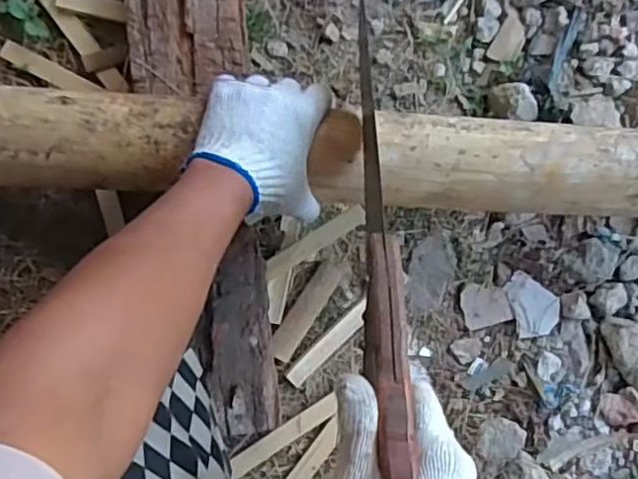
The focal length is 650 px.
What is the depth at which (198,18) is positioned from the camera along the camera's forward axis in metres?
0.680

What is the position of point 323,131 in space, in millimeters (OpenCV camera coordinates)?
(5, -90, 582)

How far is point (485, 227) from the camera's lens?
735mm

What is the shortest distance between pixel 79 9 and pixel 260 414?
45.7 cm

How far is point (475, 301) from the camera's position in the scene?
71.8 cm

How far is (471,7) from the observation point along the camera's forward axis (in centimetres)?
77.9

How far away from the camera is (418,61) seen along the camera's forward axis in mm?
768

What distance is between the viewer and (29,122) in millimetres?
571

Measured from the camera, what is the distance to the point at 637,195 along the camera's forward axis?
0.601 m

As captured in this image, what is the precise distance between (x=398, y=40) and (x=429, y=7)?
0.179 feet

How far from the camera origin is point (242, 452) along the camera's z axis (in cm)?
65.5

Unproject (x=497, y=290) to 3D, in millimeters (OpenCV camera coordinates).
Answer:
(203, 61, 727)

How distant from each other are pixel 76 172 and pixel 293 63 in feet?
0.924

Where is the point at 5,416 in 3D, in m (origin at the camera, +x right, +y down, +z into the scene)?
(-0.118, 0.068, 0.246)

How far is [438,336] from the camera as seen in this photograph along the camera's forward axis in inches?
27.95
